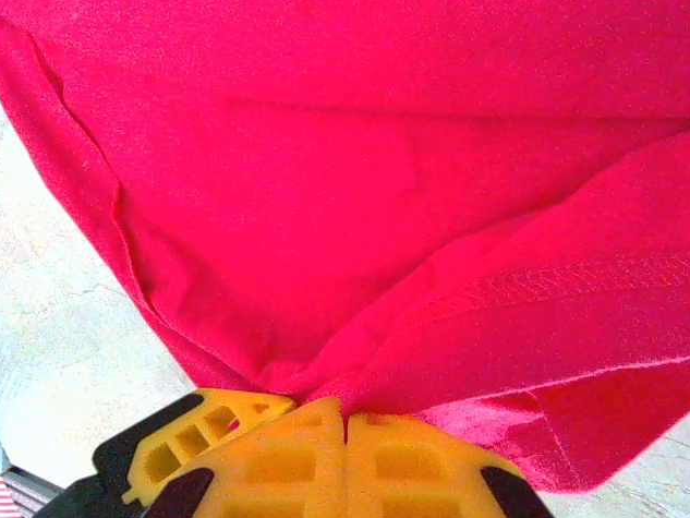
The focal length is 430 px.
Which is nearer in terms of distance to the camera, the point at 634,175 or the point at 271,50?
the point at 634,175

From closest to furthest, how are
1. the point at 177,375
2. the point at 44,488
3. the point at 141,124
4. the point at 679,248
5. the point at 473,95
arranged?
the point at 679,248 → the point at 473,95 → the point at 141,124 → the point at 177,375 → the point at 44,488

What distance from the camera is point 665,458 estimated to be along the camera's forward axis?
14.0 centimetres

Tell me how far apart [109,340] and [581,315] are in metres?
0.298

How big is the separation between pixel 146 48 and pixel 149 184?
0.196ft

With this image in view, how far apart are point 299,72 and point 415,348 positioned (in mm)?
98

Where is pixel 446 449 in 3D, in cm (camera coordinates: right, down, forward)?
(1.6, 3.0, 6.8)

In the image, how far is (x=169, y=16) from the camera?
158mm

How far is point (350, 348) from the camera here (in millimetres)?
151

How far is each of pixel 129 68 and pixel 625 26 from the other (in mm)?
181

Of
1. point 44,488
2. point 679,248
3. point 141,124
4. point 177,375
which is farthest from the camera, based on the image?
point 44,488

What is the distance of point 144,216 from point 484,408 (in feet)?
0.575

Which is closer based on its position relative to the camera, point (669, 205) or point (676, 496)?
point (669, 205)

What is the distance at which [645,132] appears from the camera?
112 millimetres

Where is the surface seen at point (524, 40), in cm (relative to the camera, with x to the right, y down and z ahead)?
(4.8, -5.8, 11.4)

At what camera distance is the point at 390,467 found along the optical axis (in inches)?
2.78

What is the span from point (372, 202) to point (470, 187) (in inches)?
1.37

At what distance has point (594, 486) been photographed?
0.131m

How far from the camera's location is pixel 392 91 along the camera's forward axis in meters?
0.133

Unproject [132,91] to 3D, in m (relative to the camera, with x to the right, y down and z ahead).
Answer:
(-0.094, -0.075, 0.188)

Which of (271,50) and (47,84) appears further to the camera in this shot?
(47,84)

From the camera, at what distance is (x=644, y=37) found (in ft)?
0.340

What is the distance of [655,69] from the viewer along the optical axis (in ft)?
0.342
